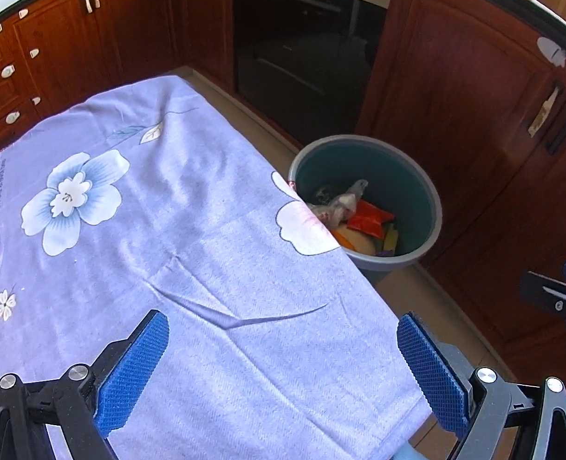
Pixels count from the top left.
1. Which is closer to the camera if you compare the surface at (179,212) and the surface at (233,93)?
surface at (179,212)
2. How much larger is the depth of the surface at (433,302) than that of the surface at (89,333), in centimeters? No need to be exact. Leave out the unit.
53
3. Which one is farther, camera-wise: the surface at (164,52) or the surface at (317,9)?
surface at (164,52)
4. What distance is the surface at (413,116) from the camera at, in centimeters? No need to be exact. Leave out the unit.
52
